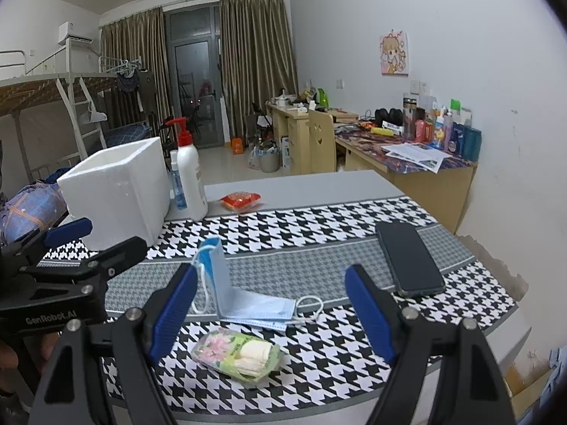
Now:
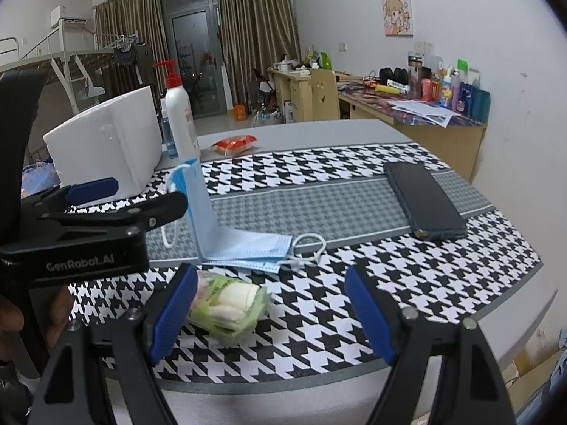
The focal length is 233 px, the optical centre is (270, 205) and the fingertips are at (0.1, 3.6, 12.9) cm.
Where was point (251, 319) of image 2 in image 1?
[269, 370]
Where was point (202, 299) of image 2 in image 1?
[227, 353]
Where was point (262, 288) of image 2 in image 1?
[275, 346]
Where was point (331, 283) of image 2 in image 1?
[327, 337]
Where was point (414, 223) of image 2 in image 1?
[397, 283]
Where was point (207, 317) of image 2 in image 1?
[233, 367]
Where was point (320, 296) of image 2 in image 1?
[318, 348]
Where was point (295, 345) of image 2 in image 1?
[299, 385]
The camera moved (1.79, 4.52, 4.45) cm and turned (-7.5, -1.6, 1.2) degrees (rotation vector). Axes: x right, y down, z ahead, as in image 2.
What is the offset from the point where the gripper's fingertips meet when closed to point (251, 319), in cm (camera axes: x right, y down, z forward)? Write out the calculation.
Same point in image 1: (269, 370)
Lens distortion: significant, but it mostly cancels in the depth
Corrected for the turn = (269, 370) rotated by (7.5, 1.6, -1.2) degrees = (278, 328)
Disparity in x = 278 - 251 = 27 px
Pixels from centre = 278 - 270 = 8 px
Depth = (focal length * move right - pixels from centre * move ahead) / disparity = (233 * 1.79 - 8 * 4.45) / 27 = (417.07 - 35.6) / 27 = 381.47 / 27 = 14.1 cm
Right of the camera ≈ -1.2 cm
Down from the camera ≈ 7.6 cm
Offset = (right, down, depth) - fingertips = (-1.2, 7.6, 14.1) - (0.1, 3.6, 12.9) = (-1.3, 4.0, 1.2) cm
If I closed now, would that point be between the fingertips? no
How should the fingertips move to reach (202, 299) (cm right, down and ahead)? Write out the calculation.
Same point in image 1: (227, 353)
Lens distortion: significant, but it mostly cancels in the depth
Corrected for the turn = (227, 353) rotated by (7.5, 1.6, -1.2) degrees = (239, 313)
Disparity in x = 239 - 202 = 37 px
Pixels from centre = 239 - 270 = -31 px
Depth = (focal length * move right - pixels from centre * move ahead) / disparity = (233 * 1.79 - (-31) * 4.45) / 37 = (417.07 - (-137.95)) / 37 = 555.02 / 37 = 15.0 cm
Right of the camera ≈ -4.8 cm
Down from the camera ≈ 6.6 cm
Offset = (right, down, depth) - fingertips = (-4.8, 6.6, 15.0) - (0.1, 3.6, 12.9) = (-4.9, 3.0, 2.1) cm
If I closed now, would that point be between the fingertips? no
